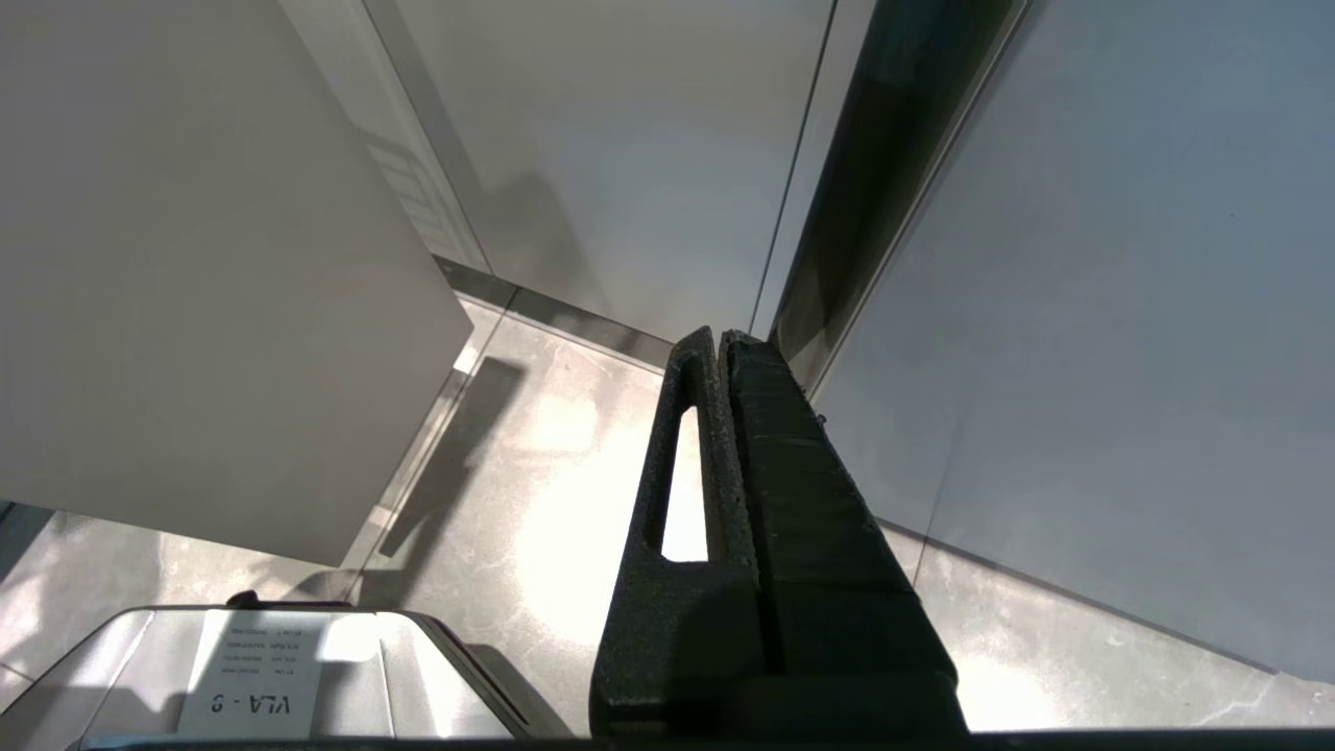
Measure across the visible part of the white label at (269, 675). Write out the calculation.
Real size ≈ 10.2 cm
Opposite edges: (192, 674), (320, 677)
Size in the image = √((320 − 192)² + (677 − 674)²) = 128 px
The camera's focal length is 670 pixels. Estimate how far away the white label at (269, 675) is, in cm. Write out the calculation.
Depth = focal length × real size ÷ size in the image = 670 × 10.2 ÷ 128 = 53.4 cm
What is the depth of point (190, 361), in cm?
41.4
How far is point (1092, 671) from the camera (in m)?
0.800
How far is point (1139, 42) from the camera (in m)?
0.212
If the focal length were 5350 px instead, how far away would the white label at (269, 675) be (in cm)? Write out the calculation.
Depth = focal length × real size ÷ size in the image = 5350 × 10.2 ÷ 128 = 426.3 cm
